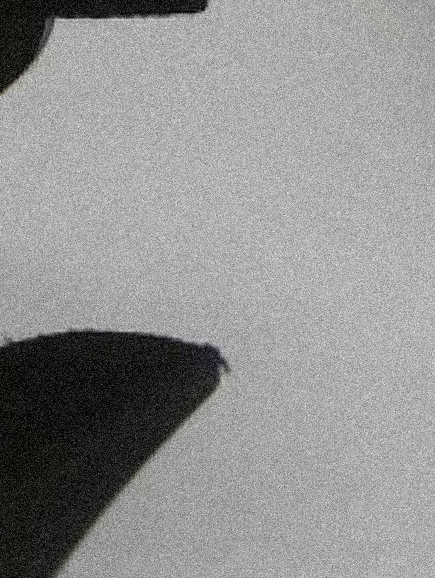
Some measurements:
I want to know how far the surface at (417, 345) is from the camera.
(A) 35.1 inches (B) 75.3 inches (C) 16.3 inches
C

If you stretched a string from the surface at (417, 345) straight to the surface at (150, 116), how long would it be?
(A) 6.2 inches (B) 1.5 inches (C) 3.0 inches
A

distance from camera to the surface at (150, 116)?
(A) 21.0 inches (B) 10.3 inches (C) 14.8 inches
C

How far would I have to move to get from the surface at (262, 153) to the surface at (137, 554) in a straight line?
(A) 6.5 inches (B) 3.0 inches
A

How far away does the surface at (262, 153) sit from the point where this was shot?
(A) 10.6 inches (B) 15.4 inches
B

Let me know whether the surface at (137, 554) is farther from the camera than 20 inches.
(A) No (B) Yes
A

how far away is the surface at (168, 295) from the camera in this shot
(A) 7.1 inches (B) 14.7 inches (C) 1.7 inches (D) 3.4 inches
B

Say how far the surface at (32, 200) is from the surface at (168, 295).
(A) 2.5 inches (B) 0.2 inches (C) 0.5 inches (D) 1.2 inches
A

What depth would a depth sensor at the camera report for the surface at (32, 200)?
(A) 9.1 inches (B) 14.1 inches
B

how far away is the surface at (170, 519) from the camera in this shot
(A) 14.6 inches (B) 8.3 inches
A

